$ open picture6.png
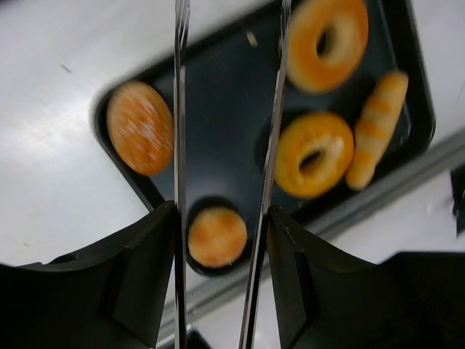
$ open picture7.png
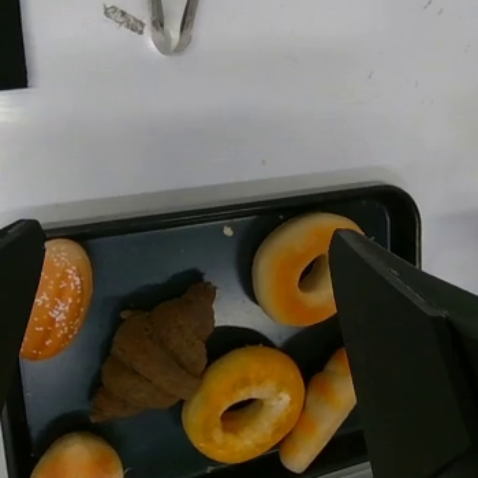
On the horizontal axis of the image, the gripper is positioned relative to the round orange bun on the right.
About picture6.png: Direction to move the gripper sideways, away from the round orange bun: left.
